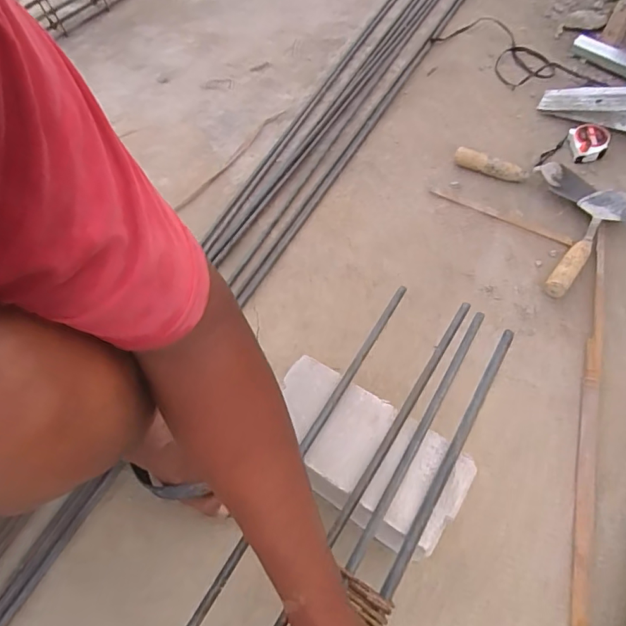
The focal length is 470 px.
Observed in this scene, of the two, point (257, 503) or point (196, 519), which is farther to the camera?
point (196, 519)

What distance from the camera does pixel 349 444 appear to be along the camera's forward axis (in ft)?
1.561

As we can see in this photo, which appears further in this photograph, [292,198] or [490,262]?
[292,198]

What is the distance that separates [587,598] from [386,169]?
2.490ft

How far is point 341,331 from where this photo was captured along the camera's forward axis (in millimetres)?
757

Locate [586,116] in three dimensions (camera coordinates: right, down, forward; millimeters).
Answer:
(543, -392, 911)

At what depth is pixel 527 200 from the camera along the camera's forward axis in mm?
864

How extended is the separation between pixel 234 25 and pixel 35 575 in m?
1.375

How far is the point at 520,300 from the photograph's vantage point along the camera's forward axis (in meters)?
0.766

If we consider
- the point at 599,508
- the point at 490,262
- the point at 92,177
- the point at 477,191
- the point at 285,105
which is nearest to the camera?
the point at 92,177

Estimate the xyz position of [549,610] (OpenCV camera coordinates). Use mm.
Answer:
(279, 349, 568)

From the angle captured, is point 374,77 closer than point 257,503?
No

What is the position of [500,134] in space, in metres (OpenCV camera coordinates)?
(0.409, -0.390, 1.003)

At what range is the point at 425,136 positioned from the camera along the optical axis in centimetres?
100.0

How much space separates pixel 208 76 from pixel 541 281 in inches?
36.82

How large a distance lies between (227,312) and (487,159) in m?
0.754

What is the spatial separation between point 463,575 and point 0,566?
0.596 meters

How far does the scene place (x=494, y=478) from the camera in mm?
648

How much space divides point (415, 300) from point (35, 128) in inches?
26.02

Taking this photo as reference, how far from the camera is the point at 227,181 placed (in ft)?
3.149

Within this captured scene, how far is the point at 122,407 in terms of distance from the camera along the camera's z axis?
0.852 ft

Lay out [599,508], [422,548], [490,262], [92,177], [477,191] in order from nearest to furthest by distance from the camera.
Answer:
[92,177] → [422,548] → [599,508] → [490,262] → [477,191]

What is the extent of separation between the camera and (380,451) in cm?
45.4
